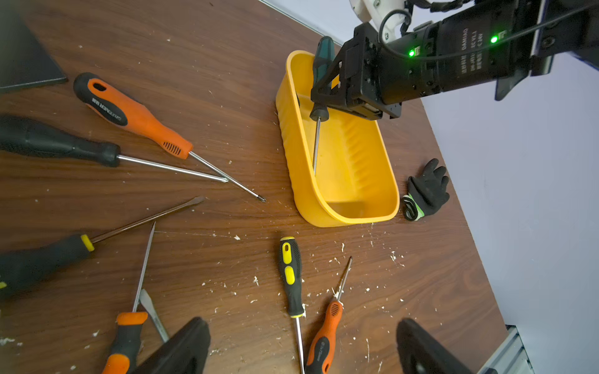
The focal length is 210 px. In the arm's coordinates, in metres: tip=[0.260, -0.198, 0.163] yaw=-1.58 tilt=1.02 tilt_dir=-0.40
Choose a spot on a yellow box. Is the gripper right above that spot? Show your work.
Yellow box: at (357, 219)
Where the gripper would land: (220, 313)
Offset right in the image: about 0.131 m
Offset up in the image: about 0.096 m
Image right, in the arm's axes = (cos(yaw), sin(yaw)) = (cos(-1.58), sin(-1.58)) = (-0.009, -1.000)
Image up, in the arm's axes = (-sin(yaw), cos(yaw)) = (1.000, -0.009)
Move = offset right * image right + offset up * image up = 0.131 * (-0.009, -1.000) + 0.096 * (1.000, -0.009) = (0.095, -0.132) m
Target = tip + move = (0.260, -0.198) + (0.095, -0.132) = (0.355, -0.330) m
Length of the move = sqrt(0.095^2 + (-0.132)^2) = 0.163 m
Lined up (within 0.02 m)? 0.163 >= 0.02, so no
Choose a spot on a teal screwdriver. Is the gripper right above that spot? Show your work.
Teal screwdriver: at (323, 61)
Where the gripper would land: (220, 313)
Offset right in the image: about 0.070 m
Offset up in the image: about 0.298 m
Image right, in the arm's axes = (cos(yaw), sin(yaw)) = (cos(-1.58), sin(-1.58)) = (-0.009, -1.000)
Image up, in the arm's axes = (-sin(yaw), cos(yaw)) = (1.000, -0.009)
Move = offset right * image right + offset up * image up = 0.070 * (-0.009, -1.000) + 0.298 * (1.000, -0.009) = (0.297, -0.073) m
Target = tip + move = (0.260, -0.198) + (0.297, -0.073) = (0.557, -0.271) m
Length of the move = sqrt(0.297^2 + (-0.073)^2) = 0.306 m
Lined up (within 0.02 m)? 0.306 >= 0.02, so no
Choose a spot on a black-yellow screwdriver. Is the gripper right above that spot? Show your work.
Black-yellow screwdriver: at (290, 275)
Where the gripper would land: (220, 313)
Offset right in the image: about 0.067 m
Offset up in the image: about 0.036 m
Image right, in the arm's axes = (cos(yaw), sin(yaw)) = (cos(-1.58), sin(-1.58)) = (-0.009, -1.000)
Image up, in the arm's axes = (-sin(yaw), cos(yaw)) = (1.000, -0.009)
Move = offset right * image right + offset up * image up = 0.067 * (-0.009, -1.000) + 0.036 * (1.000, -0.009) = (0.035, -0.067) m
Target = tip + move = (0.260, -0.198) + (0.035, -0.067) = (0.295, -0.265) m
Length of the move = sqrt(0.035^2 + (-0.067)^2) = 0.076 m
Lined up (within 0.02 m)? 0.076 >= 0.02, so no
